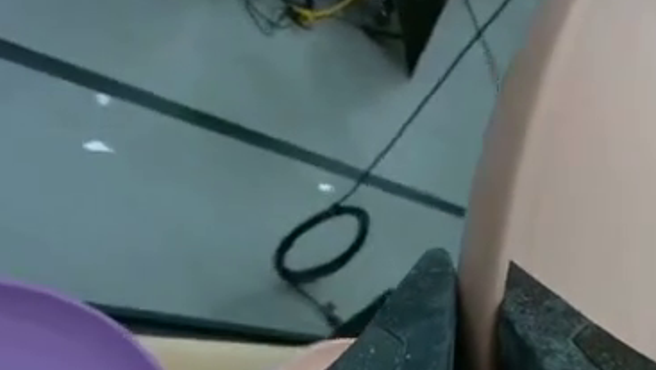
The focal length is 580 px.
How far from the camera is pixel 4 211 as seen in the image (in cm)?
130.1

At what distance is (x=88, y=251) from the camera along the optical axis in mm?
1347

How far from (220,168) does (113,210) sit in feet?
1.140

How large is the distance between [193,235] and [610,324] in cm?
144.2

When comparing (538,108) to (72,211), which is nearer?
(538,108)

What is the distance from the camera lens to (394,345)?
0.220ft

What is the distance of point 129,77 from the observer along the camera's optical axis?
5.688 ft

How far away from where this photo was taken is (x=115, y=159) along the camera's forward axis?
5.038 feet

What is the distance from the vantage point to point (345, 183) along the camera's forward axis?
198.2cm

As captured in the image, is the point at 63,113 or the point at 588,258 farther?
the point at 63,113

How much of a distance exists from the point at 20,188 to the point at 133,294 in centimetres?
32.9

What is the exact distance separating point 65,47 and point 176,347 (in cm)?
151.4

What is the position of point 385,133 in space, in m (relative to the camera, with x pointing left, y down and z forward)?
(-0.237, -0.209, 2.332)

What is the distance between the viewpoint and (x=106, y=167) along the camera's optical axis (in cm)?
150.8

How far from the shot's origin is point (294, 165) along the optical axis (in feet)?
6.226

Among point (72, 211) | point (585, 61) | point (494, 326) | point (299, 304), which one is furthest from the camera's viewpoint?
point (299, 304)

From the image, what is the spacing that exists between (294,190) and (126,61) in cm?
60.6

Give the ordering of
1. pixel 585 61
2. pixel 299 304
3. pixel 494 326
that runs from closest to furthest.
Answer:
pixel 494 326 < pixel 585 61 < pixel 299 304

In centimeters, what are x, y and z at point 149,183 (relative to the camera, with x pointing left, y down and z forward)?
(44.2, -0.5, 154.7)

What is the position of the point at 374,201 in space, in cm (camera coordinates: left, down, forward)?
(-16.7, 5.5, 200.5)

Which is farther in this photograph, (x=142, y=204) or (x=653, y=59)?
(x=142, y=204)

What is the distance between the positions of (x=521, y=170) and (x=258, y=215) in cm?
161.9

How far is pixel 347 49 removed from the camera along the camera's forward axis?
101.29 inches
